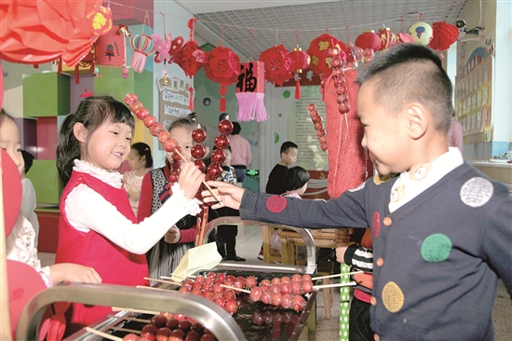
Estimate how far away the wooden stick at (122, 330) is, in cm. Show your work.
Endpoints: (107, 327), (141, 332)
True span ≈ 9.2 cm
Span in pixels = √((141 − 107)² + (332 − 327)²) = 34 px
Focal length ≈ 380 px
Depth = focal length × true span ÷ span in pixels = 380 × 9.2 ÷ 34 = 102.8 cm
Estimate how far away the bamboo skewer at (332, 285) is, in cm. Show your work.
Endpoints: (312, 288), (356, 283)
True span ≈ 14.9 cm
Span in pixels = √((356 − 312)² + (288 − 283)²) = 44 px
Depth = focal length × true span ÷ span in pixels = 380 × 14.9 ÷ 44 = 128.7 cm
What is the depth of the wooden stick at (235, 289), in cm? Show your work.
Endpoints: (220, 284), (250, 292)
True span ≈ 10.6 cm
Span in pixels = √((250 − 220)² + (292 − 284)²) = 31 px
Depth = focal length × true span ÷ span in pixels = 380 × 10.6 ÷ 31 = 129.9 cm
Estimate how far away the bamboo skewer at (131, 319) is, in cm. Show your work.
Endpoints: (107, 315), (150, 321)
True span ≈ 12.4 cm
Span in pixels = √((150 − 107)² + (321 − 315)²) = 43 px
Depth = focal length × true span ÷ span in pixels = 380 × 12.4 ÷ 43 = 109.6 cm
